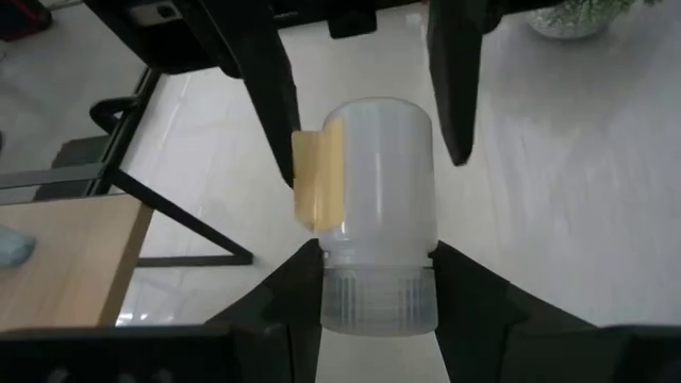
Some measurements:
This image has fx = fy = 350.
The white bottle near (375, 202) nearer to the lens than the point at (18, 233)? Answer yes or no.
yes

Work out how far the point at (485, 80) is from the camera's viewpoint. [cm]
Approximately 37.4 centimetres.

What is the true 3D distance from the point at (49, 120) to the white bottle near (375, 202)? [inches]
Around 113.6 inches, point to point.

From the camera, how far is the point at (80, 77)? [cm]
Approximately 234.4 centimetres.

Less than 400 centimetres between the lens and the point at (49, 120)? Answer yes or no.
yes

